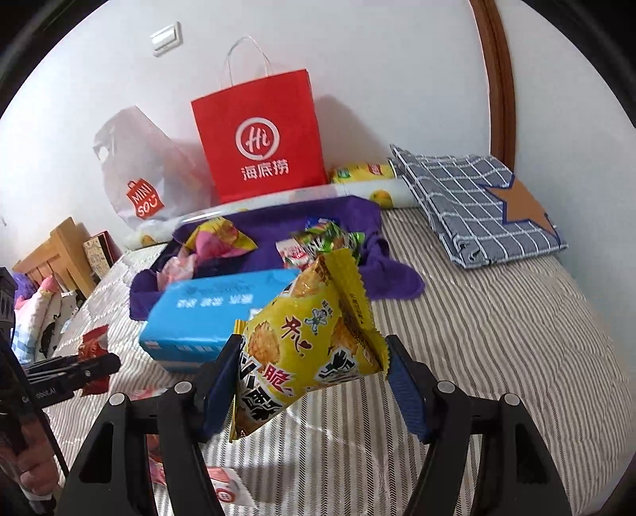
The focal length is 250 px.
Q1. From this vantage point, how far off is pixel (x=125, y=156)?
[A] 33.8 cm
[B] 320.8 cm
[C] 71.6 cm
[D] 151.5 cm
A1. [A] 33.8 cm

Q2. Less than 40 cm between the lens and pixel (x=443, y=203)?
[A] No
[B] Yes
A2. [B] Yes

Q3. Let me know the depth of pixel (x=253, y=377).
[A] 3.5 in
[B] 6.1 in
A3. [A] 3.5 in

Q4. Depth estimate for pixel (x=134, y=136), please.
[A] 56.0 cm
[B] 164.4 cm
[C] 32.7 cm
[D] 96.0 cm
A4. [C] 32.7 cm

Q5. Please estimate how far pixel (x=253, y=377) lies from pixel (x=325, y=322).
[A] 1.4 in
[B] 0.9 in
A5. [A] 1.4 in

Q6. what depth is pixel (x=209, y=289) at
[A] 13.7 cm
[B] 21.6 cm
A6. [B] 21.6 cm

